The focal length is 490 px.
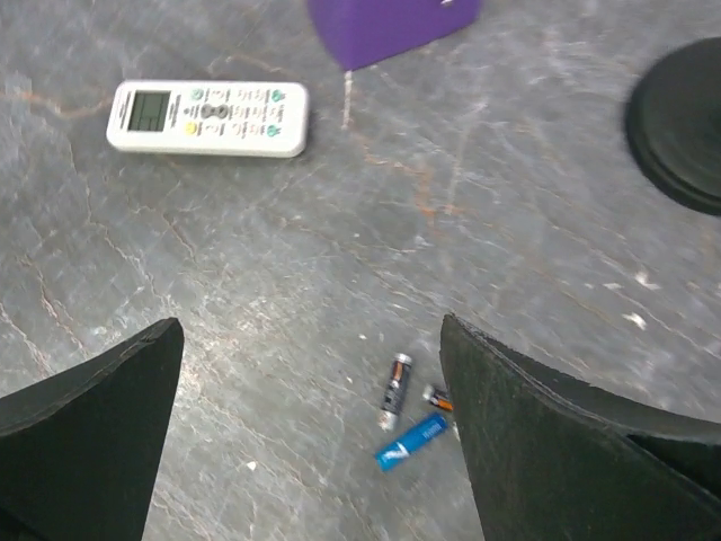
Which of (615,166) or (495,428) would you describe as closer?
(495,428)

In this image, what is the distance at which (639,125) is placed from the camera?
30.6cm

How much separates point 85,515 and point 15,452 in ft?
0.091

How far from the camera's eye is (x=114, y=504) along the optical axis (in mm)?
94

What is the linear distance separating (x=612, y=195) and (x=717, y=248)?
63mm

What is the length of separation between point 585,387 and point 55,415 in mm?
93

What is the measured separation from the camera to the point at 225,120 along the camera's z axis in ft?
0.995

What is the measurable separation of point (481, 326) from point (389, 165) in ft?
0.381

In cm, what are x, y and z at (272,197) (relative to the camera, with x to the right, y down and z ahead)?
(-5.8, -4.7, 31.3)

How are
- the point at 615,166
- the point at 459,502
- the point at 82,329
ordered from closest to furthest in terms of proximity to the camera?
the point at 459,502
the point at 82,329
the point at 615,166

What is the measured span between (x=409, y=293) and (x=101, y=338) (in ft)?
0.633

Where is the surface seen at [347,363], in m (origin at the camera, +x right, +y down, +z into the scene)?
(-0.008, 0.054, 0.285)

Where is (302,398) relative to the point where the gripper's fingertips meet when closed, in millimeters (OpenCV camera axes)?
(-18, 57, 132)

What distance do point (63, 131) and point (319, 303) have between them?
0.225 meters

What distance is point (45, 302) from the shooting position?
297 mm

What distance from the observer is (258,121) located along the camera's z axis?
0.303 metres

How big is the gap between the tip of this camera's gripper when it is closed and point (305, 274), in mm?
153

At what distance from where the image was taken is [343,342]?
289mm

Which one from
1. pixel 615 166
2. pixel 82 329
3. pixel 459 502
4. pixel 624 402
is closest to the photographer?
pixel 624 402

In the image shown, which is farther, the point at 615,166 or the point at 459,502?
the point at 615,166

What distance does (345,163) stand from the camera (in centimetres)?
31.8

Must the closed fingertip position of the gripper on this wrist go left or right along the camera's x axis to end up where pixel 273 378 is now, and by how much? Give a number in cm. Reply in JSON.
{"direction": "left", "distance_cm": 3.6}

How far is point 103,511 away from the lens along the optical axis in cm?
8.9

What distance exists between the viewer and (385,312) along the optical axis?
0.293m

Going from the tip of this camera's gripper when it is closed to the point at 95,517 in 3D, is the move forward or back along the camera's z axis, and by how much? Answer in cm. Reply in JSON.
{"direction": "back", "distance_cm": 6.2}

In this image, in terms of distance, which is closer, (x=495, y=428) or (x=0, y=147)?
(x=495, y=428)

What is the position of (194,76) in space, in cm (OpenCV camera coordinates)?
(-11.9, -13.9, 33.8)
